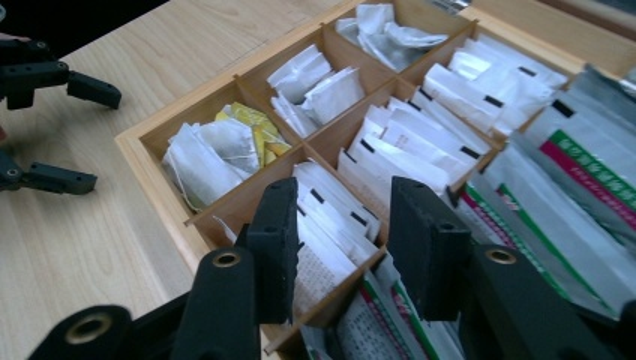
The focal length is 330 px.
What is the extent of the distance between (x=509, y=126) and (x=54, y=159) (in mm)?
350

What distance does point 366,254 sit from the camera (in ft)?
0.495

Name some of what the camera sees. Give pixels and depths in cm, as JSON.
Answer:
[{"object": "yellowish bag", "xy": [251, 125], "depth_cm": 19.1}]

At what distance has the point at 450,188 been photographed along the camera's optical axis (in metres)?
0.152

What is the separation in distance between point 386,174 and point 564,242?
0.249 ft

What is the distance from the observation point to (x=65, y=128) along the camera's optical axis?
0.302m

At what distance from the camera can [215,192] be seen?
0.586ft

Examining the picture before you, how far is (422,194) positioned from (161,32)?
38.1 centimetres

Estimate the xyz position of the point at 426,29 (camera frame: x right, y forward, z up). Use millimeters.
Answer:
(78, 231, 107)

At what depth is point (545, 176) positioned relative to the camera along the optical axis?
136mm

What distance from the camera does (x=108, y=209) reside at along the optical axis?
0.252m

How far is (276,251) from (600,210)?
0.134m

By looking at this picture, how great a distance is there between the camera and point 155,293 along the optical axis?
0.215 metres

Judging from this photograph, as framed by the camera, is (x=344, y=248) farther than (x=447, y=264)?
Yes

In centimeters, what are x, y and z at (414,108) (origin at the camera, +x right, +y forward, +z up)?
(5.6, 18.6, 4.1)

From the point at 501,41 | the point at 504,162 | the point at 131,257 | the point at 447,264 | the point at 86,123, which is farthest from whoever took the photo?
the point at 86,123

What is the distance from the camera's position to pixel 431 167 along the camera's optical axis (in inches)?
6.32

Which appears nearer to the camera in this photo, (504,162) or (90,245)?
(504,162)
